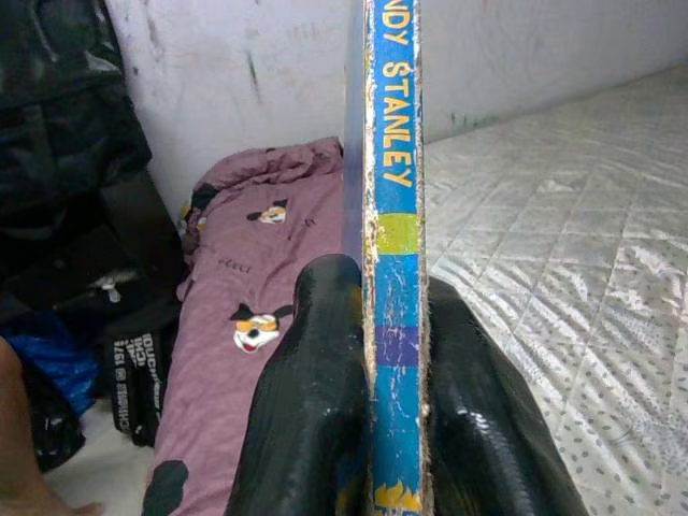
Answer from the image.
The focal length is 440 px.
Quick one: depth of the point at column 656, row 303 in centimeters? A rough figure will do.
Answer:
61 centimetres
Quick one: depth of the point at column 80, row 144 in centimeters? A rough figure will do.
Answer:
93 centimetres
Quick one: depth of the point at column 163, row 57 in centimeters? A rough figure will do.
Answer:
124 centimetres
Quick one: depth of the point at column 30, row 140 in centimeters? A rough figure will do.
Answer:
90 centimetres
